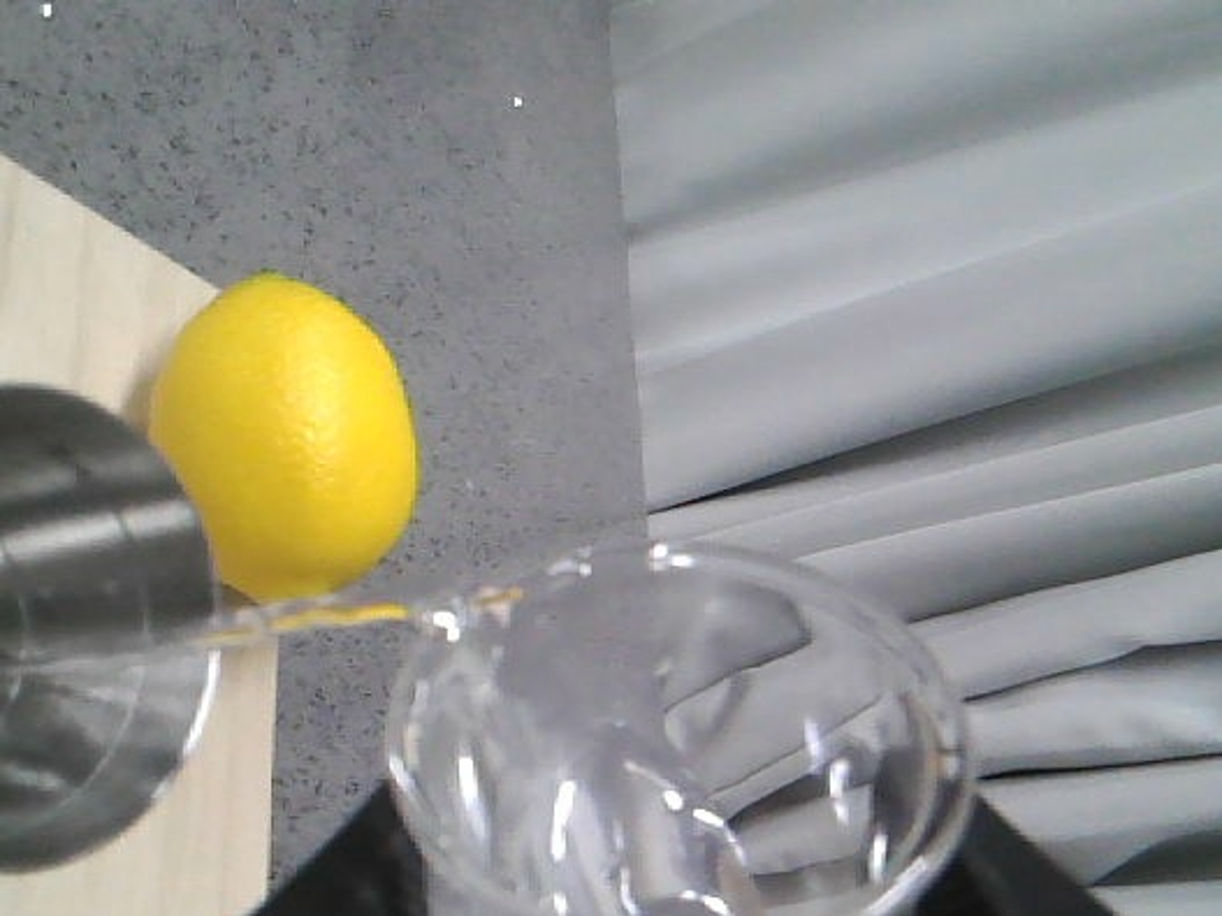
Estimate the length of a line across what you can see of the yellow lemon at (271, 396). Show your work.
Physical size ≈ 7.9 cm
Edge pixels: (221, 296), (361, 576)
Size in pixels = √((361 − 221)² + (576 − 296)²) = 313 px
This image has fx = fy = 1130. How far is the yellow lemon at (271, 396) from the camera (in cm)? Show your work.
Distance = focal length × physical size ÷ size in pixels = 1130 × 7.9 ÷ 313 = 28.5 cm
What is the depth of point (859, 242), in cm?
70.8
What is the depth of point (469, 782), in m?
0.114
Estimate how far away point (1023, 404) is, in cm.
63.5
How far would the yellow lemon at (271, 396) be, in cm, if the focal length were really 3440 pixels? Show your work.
Distance = focal length × physical size ÷ size in pixels = 3440 × 7.9 ÷ 313 = 86.8 cm
